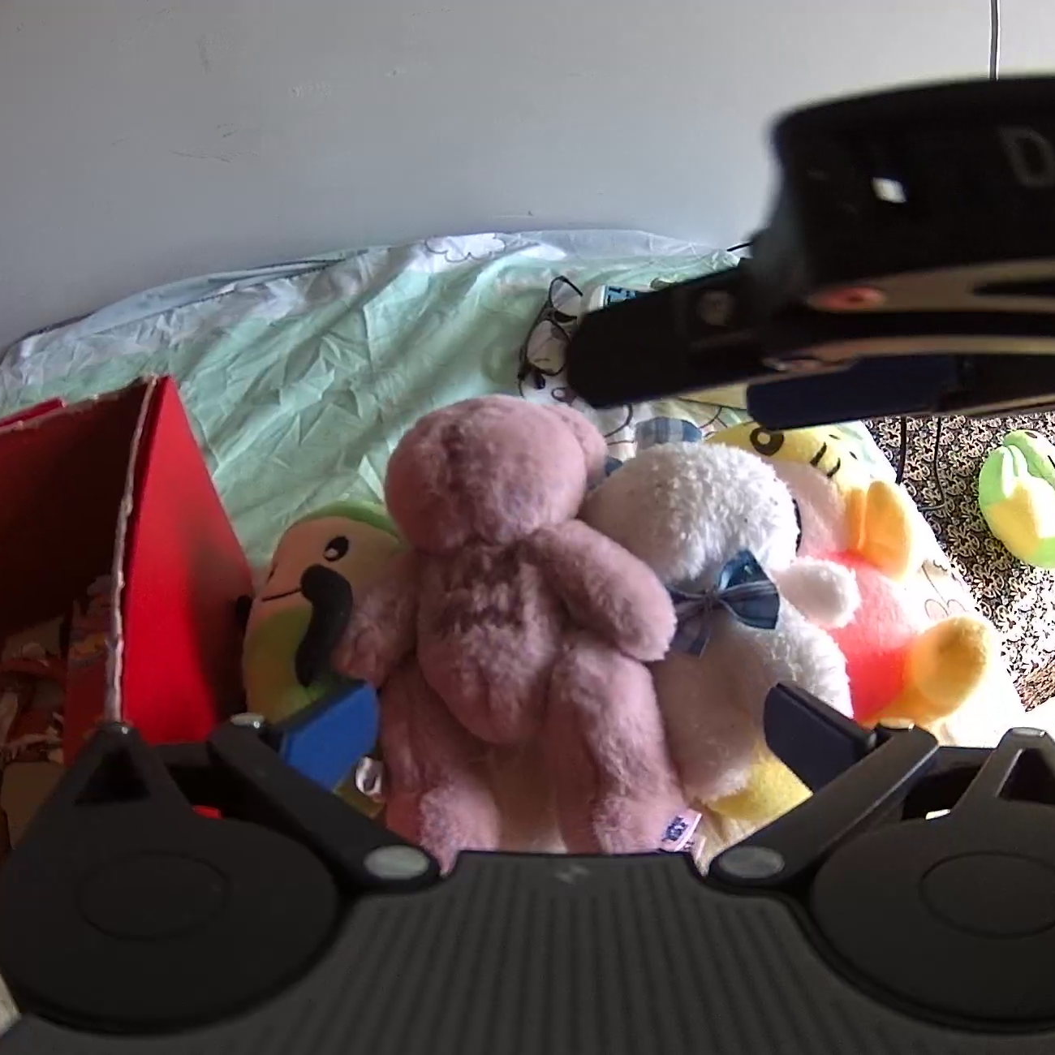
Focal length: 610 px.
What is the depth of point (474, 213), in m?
0.486
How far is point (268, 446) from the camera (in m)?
0.330
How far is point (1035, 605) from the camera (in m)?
0.485
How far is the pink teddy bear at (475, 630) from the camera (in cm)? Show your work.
Actual size ≈ 9.6 cm
Endpoints: (343, 640), (675, 616)
Apparent size = √((675 - 343)² + (640 - 616)²) = 333 px
Depth = focal length · actual size / apparent size = 610 · 9.6 / 333 = 17.6 cm
